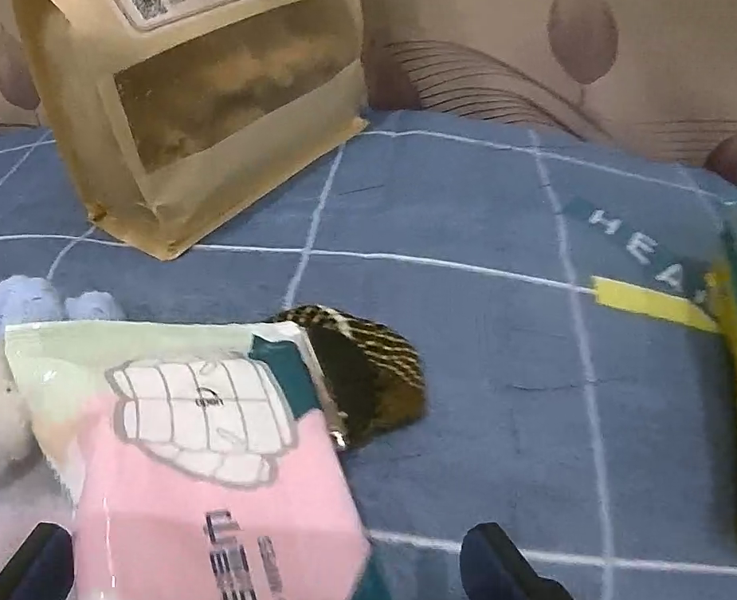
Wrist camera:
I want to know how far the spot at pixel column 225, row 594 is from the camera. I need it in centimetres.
8.1 centimeters
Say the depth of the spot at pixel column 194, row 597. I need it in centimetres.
7.7 centimeters
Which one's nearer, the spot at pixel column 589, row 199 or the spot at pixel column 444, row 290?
the spot at pixel column 444, row 290
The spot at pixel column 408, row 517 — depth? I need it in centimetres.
13.8 centimeters
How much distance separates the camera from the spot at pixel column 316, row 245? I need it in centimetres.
22.4 centimeters
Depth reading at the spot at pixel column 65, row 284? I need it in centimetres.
20.7 centimeters
